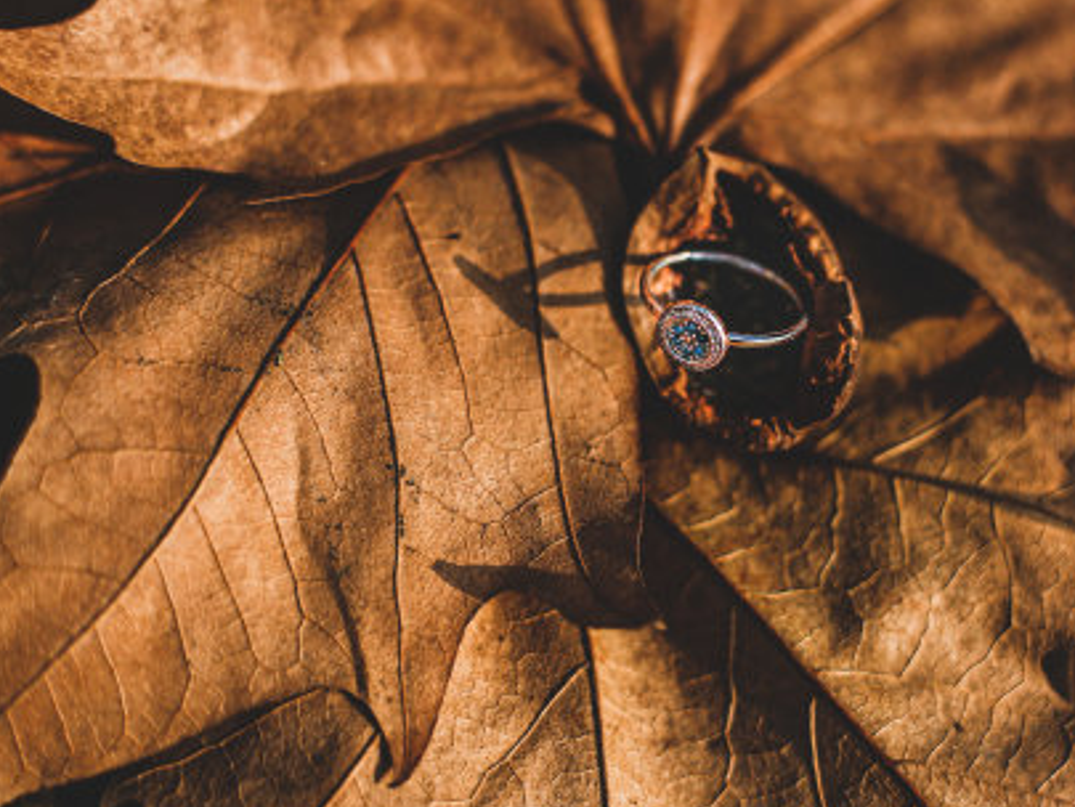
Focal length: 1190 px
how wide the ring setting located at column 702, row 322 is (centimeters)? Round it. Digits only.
2

